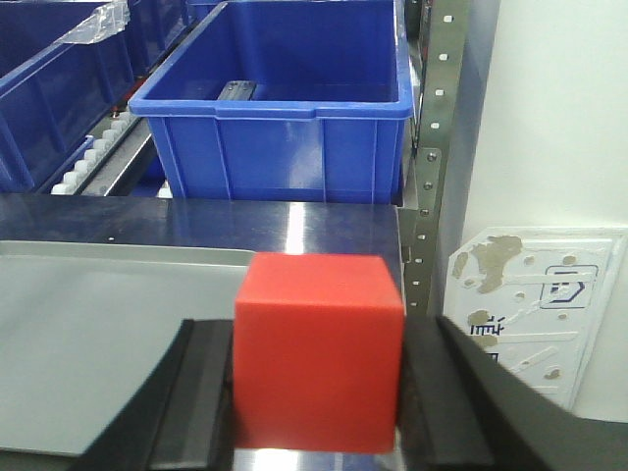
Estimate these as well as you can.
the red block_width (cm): 3
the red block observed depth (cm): 9
